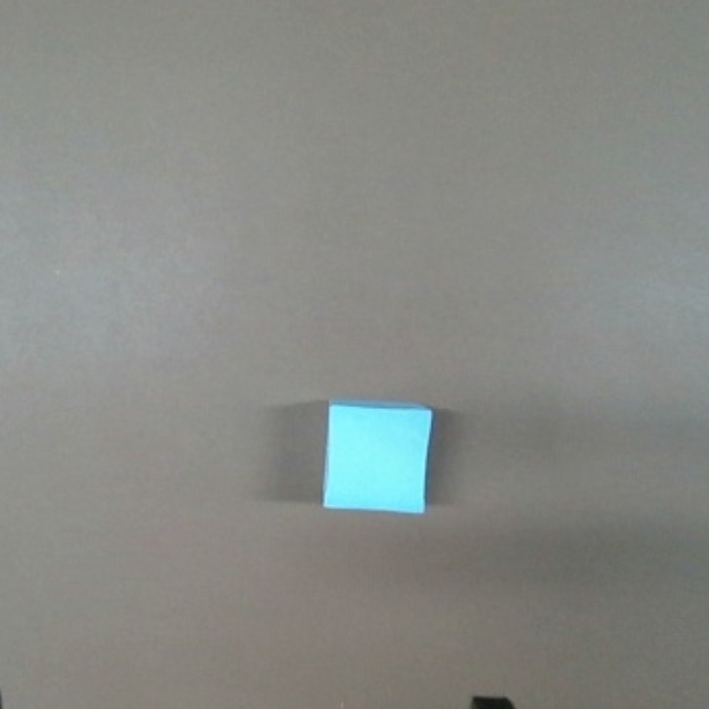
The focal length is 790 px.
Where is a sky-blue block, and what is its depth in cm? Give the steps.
Location: (376, 448)
Endpoints: (374, 508), (381, 402)
Span in pixels = sqrt((381 - 374)^2 + (508 - 402)^2) = 106 px
Physical span ≈ 6.2 cm
Depth = focal length * physical span / span in pixels = 790 * 6.2 / 106 = 46.2 cm
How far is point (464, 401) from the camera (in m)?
0.520
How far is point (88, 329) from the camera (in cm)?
52.1
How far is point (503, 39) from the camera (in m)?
0.495
